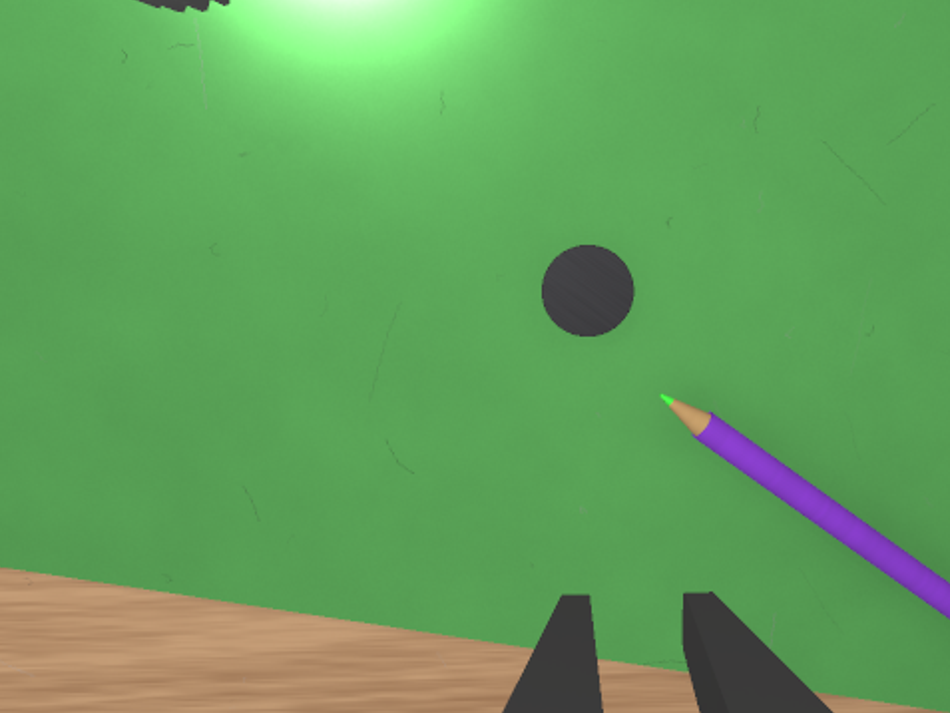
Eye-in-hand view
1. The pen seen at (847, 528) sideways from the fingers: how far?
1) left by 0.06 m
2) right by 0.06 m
2)
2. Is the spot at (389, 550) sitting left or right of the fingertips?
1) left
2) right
1)
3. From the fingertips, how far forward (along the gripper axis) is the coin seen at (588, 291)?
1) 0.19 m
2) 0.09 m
2)
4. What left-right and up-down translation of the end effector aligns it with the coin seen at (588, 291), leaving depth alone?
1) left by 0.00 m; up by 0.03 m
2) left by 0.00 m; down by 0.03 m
1)
